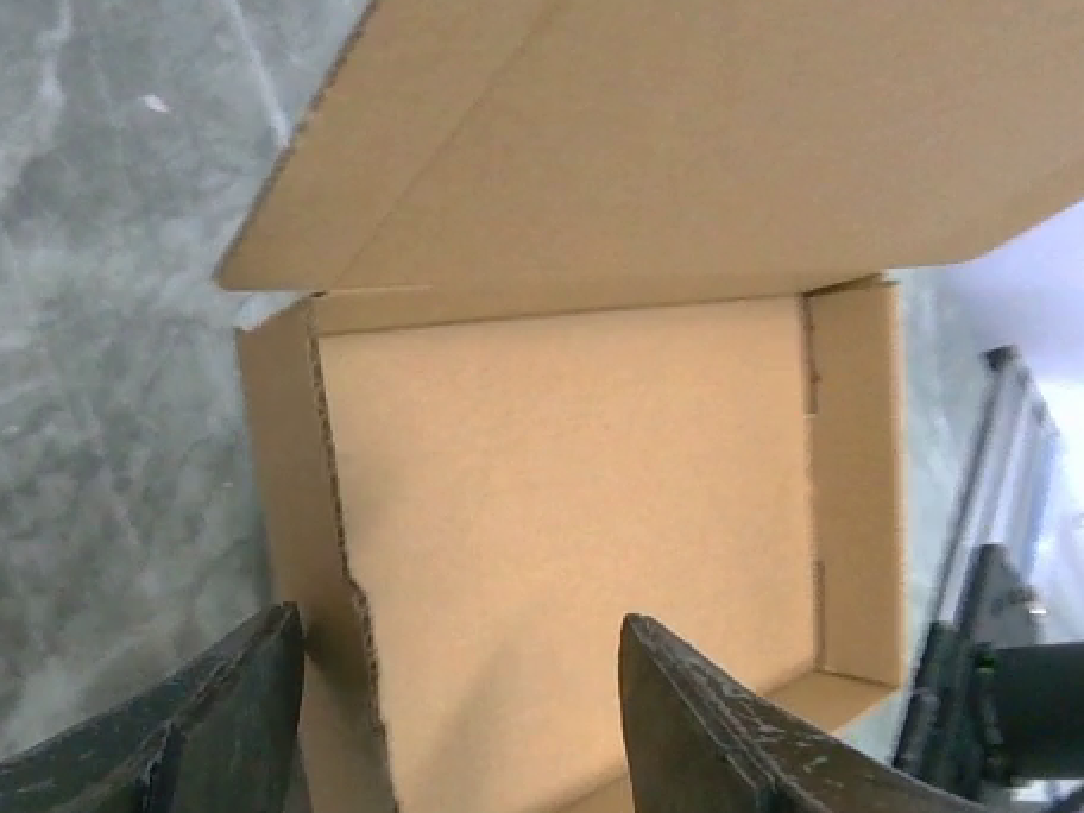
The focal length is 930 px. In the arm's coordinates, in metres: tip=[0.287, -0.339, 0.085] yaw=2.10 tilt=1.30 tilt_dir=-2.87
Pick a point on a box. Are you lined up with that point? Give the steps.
Box: at (595, 191)
Where the gripper would land, going straight down: (246, 681)
Offset right in the picture ≈ -0.002 m
Offset up in the picture ≈ 0.065 m
Picture right, in the arm's axes = (cos(yaw), sin(yaw)) = (cos(2.10), sin(2.10)) = (-0.505, 0.863)
Picture up, in the arm's axes = (-sin(yaw), cos(yaw)) = (-0.863, -0.505)
Move = offset right × picture right + offset up × picture up = -0.002 × (-0.505, 0.863) + 0.065 × (-0.863, -0.505) = (-0.055, -0.035) m
Target = tip + move = (0.287, -0.339) + (-0.055, -0.035) = (0.232, -0.374) m
Length of the move = √((-0.055)² + (-0.035)²) = 0.065 m
Lined up (within 0.02 m)? 0.065 ≥ 0.02, so no
